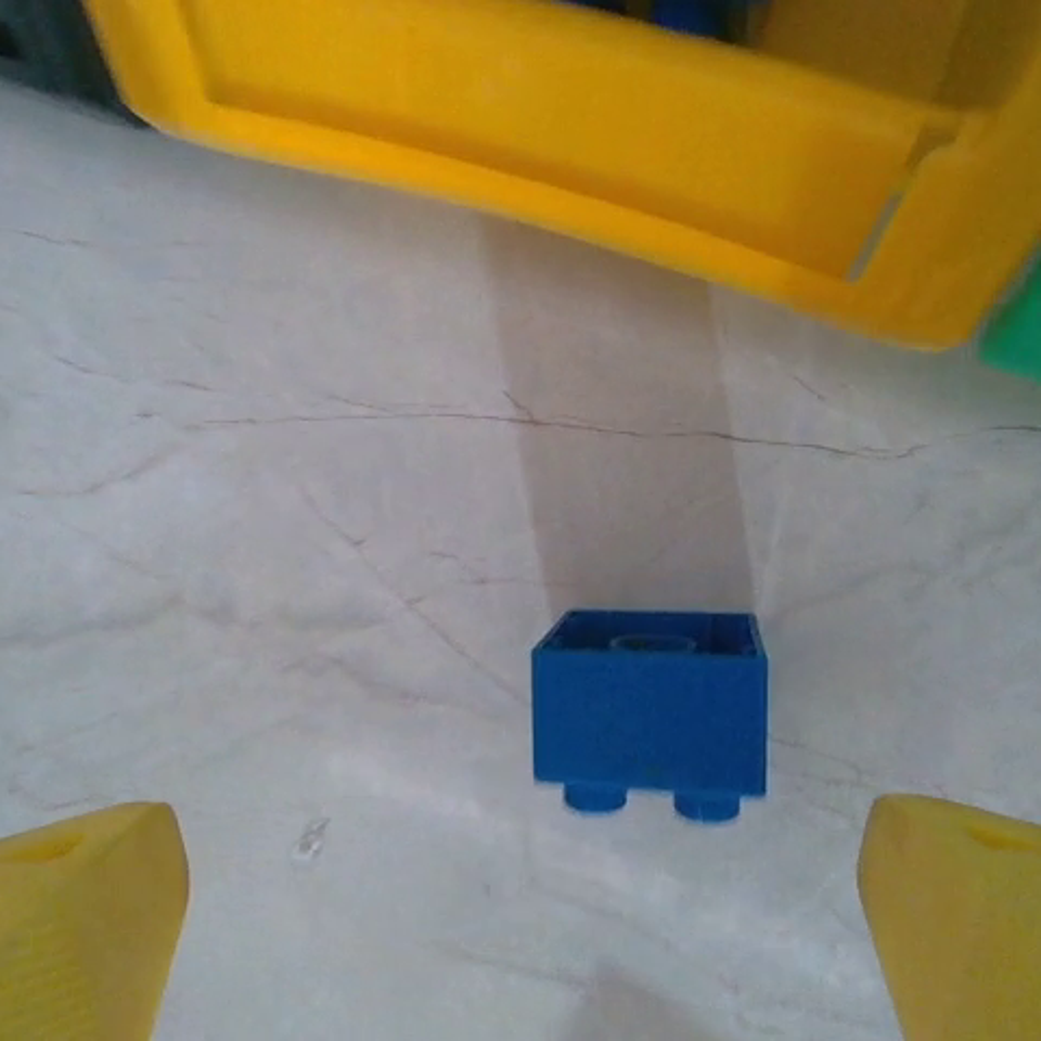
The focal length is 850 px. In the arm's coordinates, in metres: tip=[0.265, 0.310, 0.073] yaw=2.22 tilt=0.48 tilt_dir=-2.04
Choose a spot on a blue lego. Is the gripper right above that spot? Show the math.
Blue lego: at (649, 705)
Where the gripper would land: (559, 771)
Gap right in the image ≈ 0.013 m
Gap up in the image ≈ 0.010 m
Image right, in the arm's axes = (cos(yaw), sin(yaw)) = (cos(2.22), sin(2.22)) = (-0.605, 0.797)
Image up, in the arm's axes = (-sin(yaw), cos(yaw)) = (-0.797, -0.605)
Move = gap right · image right + gap up · image up = 0.013 · (-0.605, 0.797) + 0.010 · (-0.797, -0.605) = (-0.016, 0.004) m
Goal = tip + move = (0.265, 0.310) + (-0.016, 0.004) = (0.249, 0.314) m
Length of the move = √((-0.016)² + 0.004²) = 0.016 m
Lined up (within 0.02 m)? 0.016 < 0.02, so yes
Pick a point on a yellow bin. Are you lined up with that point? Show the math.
Yellow bin: at (538, 109)
Where the gripper would land: (559, 771)
Gap right in the image ≈ 0.001 m
Gap up in the image ≈ 0.084 m
Image right, in the arm's axes = (cos(yaw), sin(yaw)) = (cos(2.22), sin(2.22)) = (-0.605, 0.797)
Image up, in the arm's axes = (-sin(yaw), cos(yaw)) = (-0.797, -0.605)
Move = gap right · image right + gap up · image up = 0.001 · (-0.605, 0.797) + 0.084 · (-0.797, -0.605) = (-0.068, -0.050) m
Goal = tip + move = (0.265, 0.310) + (-0.068, -0.050) = (0.197, 0.260) m
Length of the move = √((-0.068)² + (-0.050)²) = 0.084 m
Lined up (within 0.02 m)? 0.084 ≥ 0.02, so no
